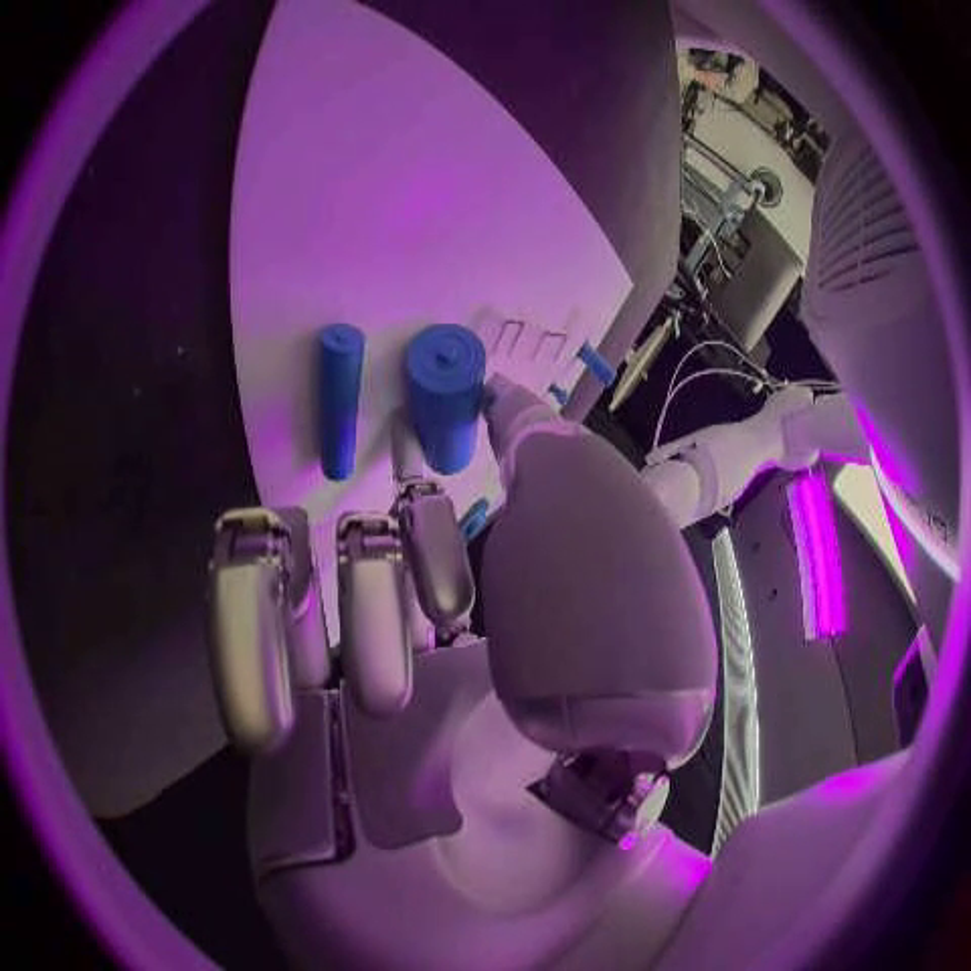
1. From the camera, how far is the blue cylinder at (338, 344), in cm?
Roughly 7.1 cm.
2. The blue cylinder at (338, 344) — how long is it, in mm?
I'd guess 48 mm.
